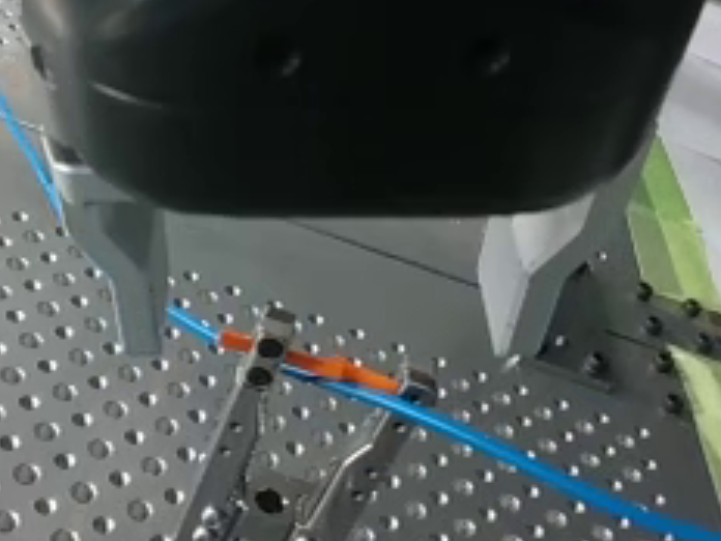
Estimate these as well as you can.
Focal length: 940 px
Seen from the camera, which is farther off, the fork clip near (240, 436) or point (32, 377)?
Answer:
point (32, 377)
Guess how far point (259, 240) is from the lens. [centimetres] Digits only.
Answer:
45.4
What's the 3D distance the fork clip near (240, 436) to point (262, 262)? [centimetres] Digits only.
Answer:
27.7
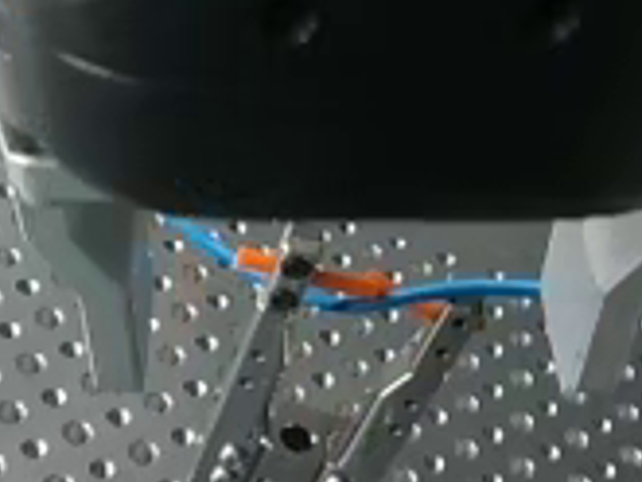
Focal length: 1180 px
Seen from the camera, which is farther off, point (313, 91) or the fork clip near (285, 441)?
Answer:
fork clip near (285, 441)
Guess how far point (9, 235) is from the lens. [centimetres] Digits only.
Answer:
38.4
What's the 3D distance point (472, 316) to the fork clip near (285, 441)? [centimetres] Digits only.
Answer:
4.9
